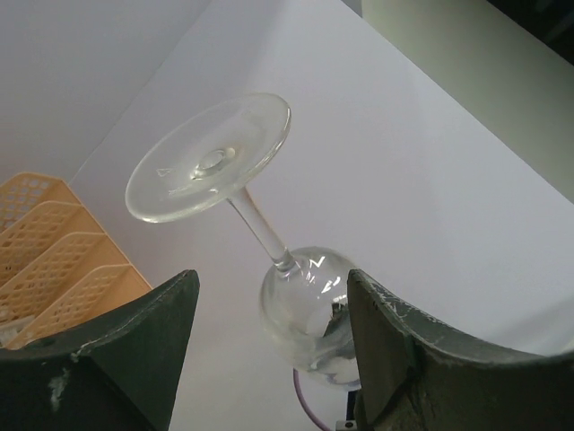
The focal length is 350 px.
[request] Less than 10 cm between the lens and the spot at (355, 271)?
[reply] No
[request] depth from camera for the spot at (78, 402)
[reply] Around 6.2 cm
[request] What's the depth to the spot at (192, 283)?
[reply] Around 13.6 cm
[request] Tell me how far it is between the spot at (119, 376) and the spot at (78, 402).
[reply] Around 1.5 cm
[request] The spot at (119, 376) and the spot at (40, 62): which of them is farther from the lens?
[reply] The spot at (40, 62)
